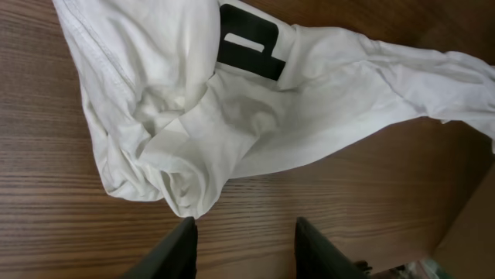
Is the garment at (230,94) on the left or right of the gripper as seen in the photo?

left

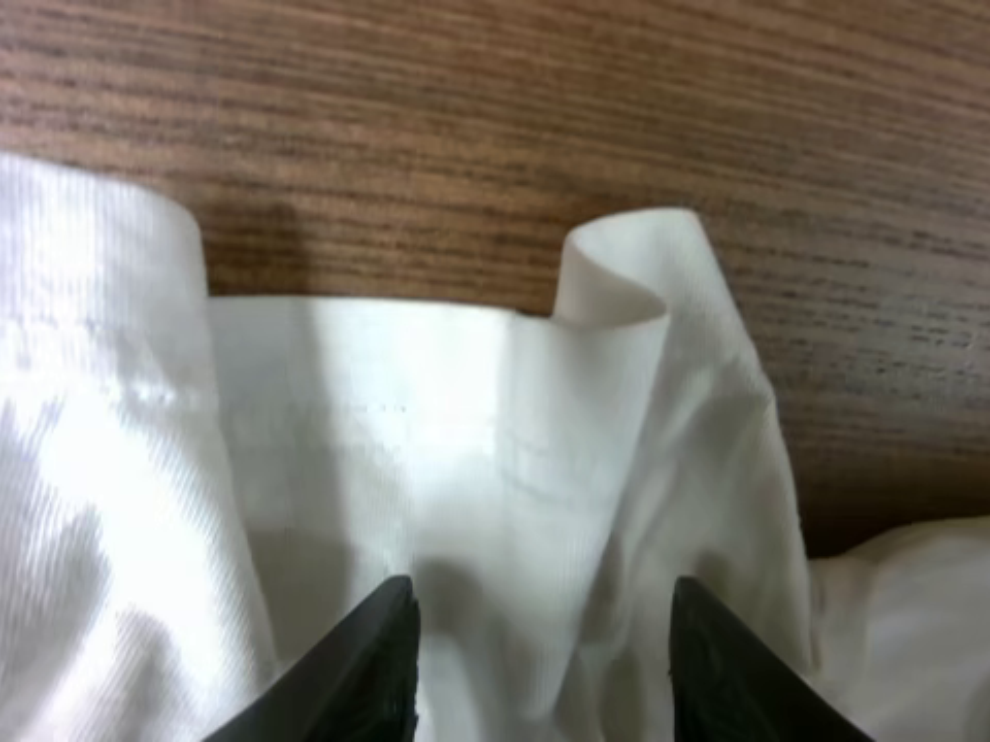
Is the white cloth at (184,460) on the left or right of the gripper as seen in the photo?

left

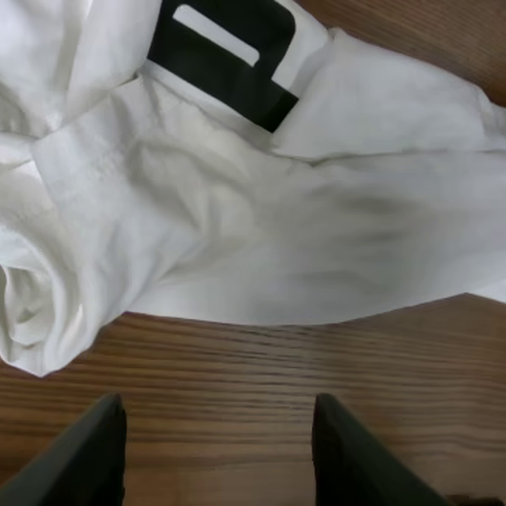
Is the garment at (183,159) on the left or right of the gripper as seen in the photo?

left

